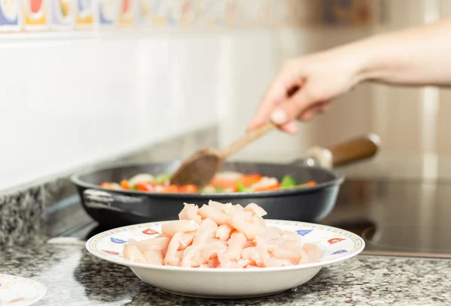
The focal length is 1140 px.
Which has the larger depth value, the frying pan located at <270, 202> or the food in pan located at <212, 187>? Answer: the food in pan
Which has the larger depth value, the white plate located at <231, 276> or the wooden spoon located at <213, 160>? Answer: the wooden spoon
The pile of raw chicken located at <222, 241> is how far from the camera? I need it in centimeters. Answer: 92.3 centimeters, roughly.
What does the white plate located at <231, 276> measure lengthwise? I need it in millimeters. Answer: It's about 215 millimeters long.
